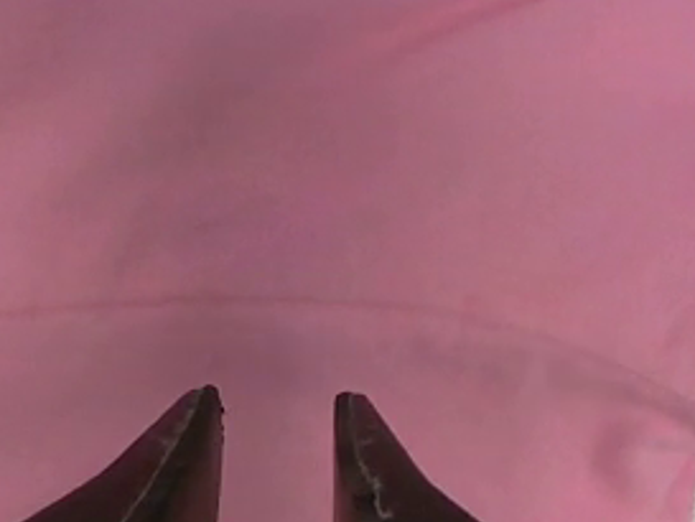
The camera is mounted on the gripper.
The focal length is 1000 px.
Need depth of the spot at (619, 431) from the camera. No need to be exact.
Roughly 8 in.
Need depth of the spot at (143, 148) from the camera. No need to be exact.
Roughly 7 in.
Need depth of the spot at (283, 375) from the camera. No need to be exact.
Roughly 8 in.
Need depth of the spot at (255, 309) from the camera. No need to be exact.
Roughly 8 in.
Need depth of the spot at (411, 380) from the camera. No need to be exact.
Roughly 8 in.
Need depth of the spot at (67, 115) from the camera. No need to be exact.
Roughly 7 in.
